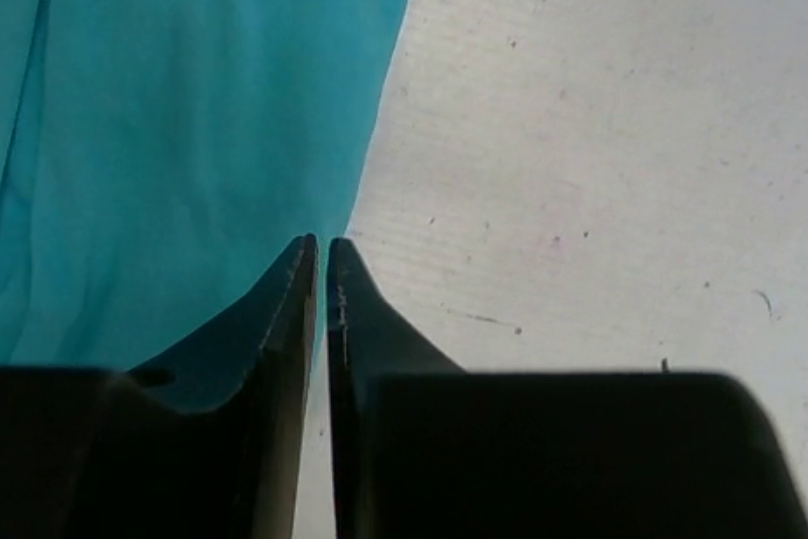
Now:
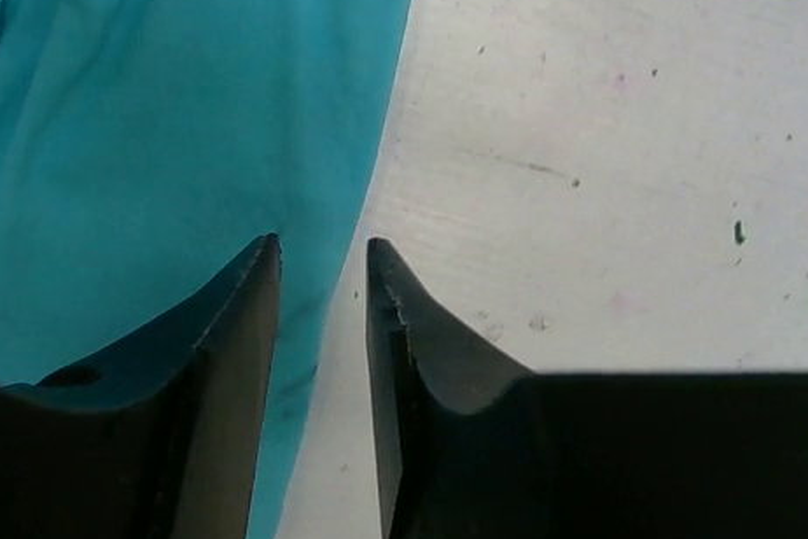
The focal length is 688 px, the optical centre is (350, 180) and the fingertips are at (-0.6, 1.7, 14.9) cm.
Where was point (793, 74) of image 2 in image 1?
[708, 231]
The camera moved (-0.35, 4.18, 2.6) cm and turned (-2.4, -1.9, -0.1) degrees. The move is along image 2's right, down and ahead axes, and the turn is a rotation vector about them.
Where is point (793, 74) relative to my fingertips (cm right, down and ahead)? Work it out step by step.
In image 1: (708, 231)
Lens distortion: small
Corrected for the turn = (708, 231) rotated by (2.4, 1.9, 0.1) degrees = (737, 203)
Parallax in y = 203 - 74 = 129 px
Pixels from centre = 203 - 180 = 23 px
Depth = (focal length * move down - pixels from centre * move ahead) / parallax = (688 * 4.18 - 23 * 2.6) / 129 = (2875.84 - 59.8) / 129 = 2816.04 / 129 = 21.8 cm
Right of the camera ≈ 14.2 cm
Down from the camera ≈ -3.4 cm
From the fingertips = (right, down, depth) - fingertips = (14.2, -3.4, 21.8) - (-0.6, 1.7, 14.9) = (14.8, -5.1, 6.9) cm
If I closed now, would that point be between the fingertips? no
